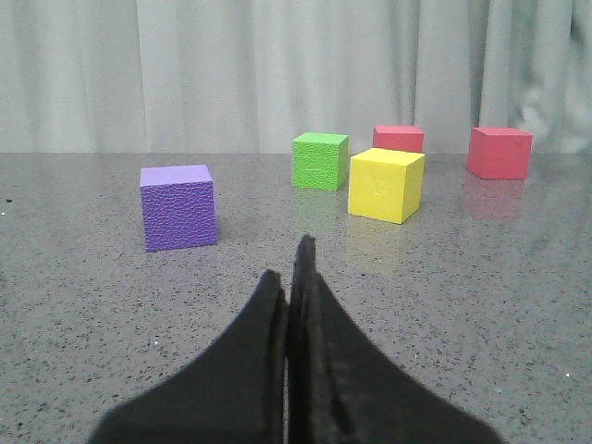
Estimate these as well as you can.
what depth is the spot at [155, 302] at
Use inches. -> roughly 12.4in
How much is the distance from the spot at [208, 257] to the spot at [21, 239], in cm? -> roughly 18.0cm
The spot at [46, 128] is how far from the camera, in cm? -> roughly 73.4cm
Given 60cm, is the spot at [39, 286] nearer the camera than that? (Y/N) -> Y
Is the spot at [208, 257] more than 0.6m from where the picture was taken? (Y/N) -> N
